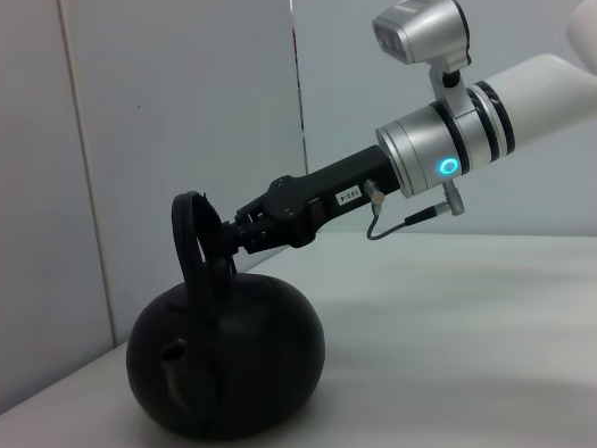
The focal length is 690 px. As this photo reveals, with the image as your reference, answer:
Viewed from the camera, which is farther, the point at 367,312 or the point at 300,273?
the point at 300,273

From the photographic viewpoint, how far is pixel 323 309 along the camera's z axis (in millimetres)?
660

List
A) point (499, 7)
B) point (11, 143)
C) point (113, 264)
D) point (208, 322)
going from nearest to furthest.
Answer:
point (208, 322), point (11, 143), point (113, 264), point (499, 7)

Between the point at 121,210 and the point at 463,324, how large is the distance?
0.316 m

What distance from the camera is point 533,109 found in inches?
17.27

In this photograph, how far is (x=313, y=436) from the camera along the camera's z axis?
437 millimetres

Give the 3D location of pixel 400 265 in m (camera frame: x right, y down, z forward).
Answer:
(0.114, 0.046, 0.775)

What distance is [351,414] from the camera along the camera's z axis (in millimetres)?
460

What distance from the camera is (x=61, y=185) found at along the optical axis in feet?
1.853

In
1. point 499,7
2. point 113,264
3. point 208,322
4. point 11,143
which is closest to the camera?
point 208,322

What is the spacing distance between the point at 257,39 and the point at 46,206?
1.206ft

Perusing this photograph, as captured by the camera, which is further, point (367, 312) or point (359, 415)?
point (367, 312)

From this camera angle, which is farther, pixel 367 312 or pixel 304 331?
pixel 367 312

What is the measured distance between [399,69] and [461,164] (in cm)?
42.2

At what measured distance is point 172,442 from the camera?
447 millimetres

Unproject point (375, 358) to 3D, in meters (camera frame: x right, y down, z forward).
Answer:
(0.060, 0.105, 0.540)

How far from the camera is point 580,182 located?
805mm

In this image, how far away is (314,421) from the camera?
455 mm

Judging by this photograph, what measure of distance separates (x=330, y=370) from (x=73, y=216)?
24.7cm

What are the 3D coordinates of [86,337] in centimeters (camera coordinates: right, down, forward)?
(-18.1, 9.7, 59.5)

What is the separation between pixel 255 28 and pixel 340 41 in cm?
12.0

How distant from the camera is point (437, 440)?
0.418 meters

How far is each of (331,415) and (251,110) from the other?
0.444 metres
